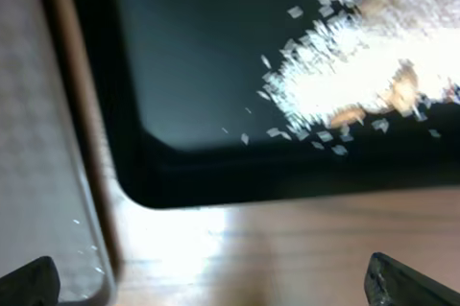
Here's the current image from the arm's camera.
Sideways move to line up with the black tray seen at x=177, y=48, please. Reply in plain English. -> About 0.7 inches left, I think.
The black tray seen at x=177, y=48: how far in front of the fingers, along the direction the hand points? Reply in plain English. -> Roughly 5.0 inches.
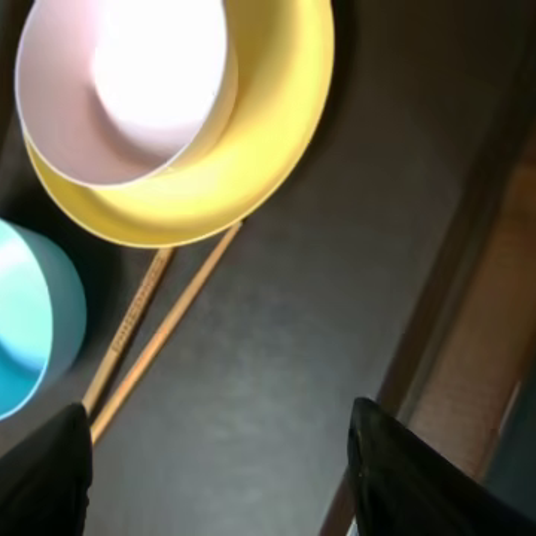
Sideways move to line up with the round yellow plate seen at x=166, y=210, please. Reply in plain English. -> About 1.0 inches left, I think.
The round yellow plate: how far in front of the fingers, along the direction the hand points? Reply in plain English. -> Roughly 7.3 inches.
